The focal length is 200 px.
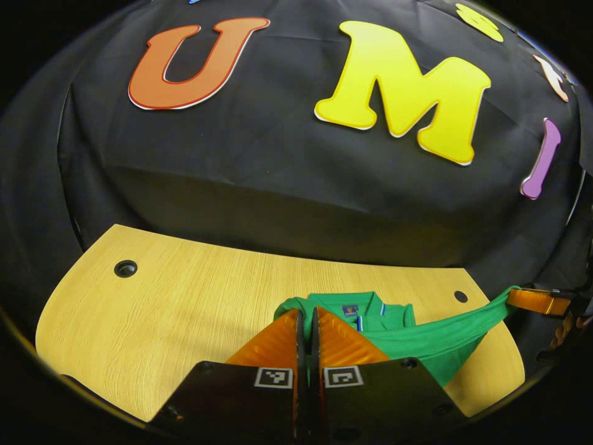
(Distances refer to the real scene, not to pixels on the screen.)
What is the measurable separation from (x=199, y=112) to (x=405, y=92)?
0.344 m

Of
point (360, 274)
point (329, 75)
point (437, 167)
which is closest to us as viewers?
point (329, 75)

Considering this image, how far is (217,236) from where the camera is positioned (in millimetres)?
402

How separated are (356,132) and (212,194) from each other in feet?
0.913

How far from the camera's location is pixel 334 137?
0.937 feet

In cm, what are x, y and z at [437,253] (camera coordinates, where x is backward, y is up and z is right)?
(-45.3, -9.9, 39.9)

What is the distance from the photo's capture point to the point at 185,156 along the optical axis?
11.44 inches

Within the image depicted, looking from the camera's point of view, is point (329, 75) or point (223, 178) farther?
point (223, 178)

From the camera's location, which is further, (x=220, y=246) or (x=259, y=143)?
(x=220, y=246)

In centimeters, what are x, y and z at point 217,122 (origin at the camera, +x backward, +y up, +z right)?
(-26.3, 18.1, -13.0)

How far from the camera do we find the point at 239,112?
256mm

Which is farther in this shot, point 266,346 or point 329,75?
point 329,75

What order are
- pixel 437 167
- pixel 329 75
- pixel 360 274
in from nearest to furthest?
1. pixel 329 75
2. pixel 437 167
3. pixel 360 274

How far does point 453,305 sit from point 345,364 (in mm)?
530

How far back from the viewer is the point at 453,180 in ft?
1.064

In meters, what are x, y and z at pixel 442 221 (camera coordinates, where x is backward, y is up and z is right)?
(-0.386, 0.004, 0.353)

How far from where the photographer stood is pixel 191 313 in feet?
0.910

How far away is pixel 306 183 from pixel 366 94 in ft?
0.671

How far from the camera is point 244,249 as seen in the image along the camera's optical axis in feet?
1.421

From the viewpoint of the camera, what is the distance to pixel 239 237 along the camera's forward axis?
0.404 m

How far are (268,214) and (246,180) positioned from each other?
0.084m

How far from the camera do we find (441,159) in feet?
0.982

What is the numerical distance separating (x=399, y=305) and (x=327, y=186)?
0.309 m
